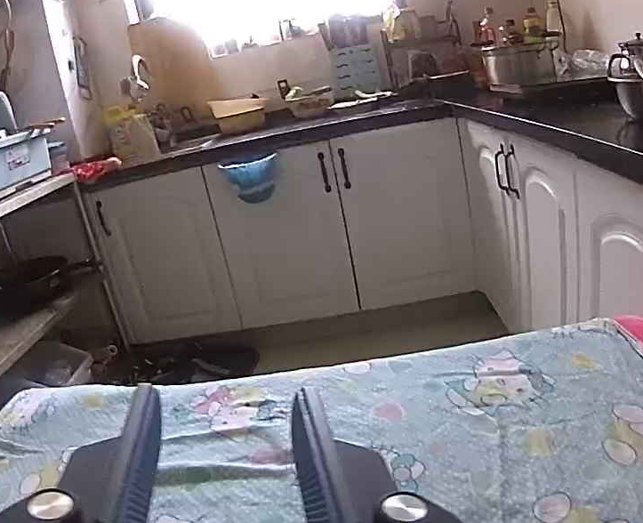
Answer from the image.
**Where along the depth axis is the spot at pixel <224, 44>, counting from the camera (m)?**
Approximately 2.15 m.

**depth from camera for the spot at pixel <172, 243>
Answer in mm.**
That's 1765 mm.

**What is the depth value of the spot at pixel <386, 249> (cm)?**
Looks like 177 cm.

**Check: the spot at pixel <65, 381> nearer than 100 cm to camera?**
no

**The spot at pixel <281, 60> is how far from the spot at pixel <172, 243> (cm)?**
roughly 89 cm

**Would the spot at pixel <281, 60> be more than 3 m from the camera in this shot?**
no

